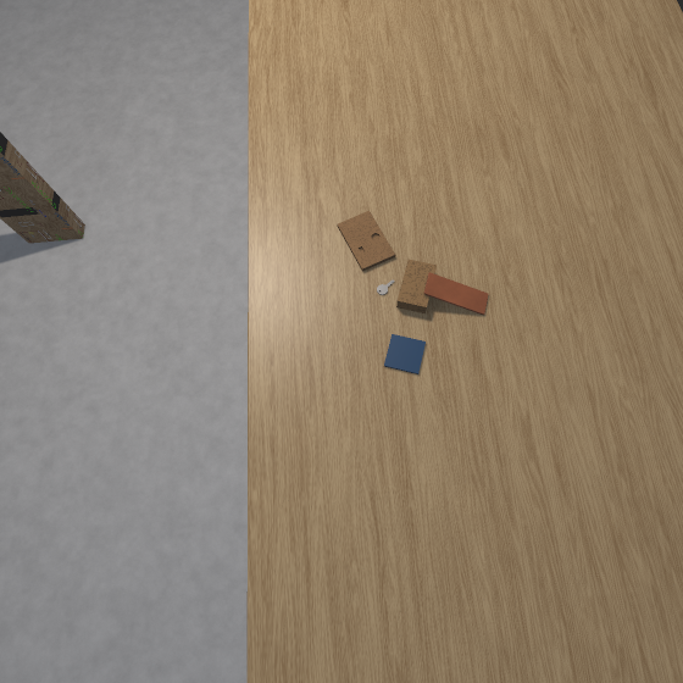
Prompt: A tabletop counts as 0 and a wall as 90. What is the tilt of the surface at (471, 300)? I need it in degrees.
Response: 15

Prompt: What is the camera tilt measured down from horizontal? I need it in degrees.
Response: 68

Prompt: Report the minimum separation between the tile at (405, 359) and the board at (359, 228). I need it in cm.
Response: 13.4

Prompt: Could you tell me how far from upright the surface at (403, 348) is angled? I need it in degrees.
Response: 90

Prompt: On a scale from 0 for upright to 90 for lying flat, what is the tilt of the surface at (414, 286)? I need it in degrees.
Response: 90

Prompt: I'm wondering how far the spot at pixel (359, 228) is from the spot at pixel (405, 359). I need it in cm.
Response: 26.8

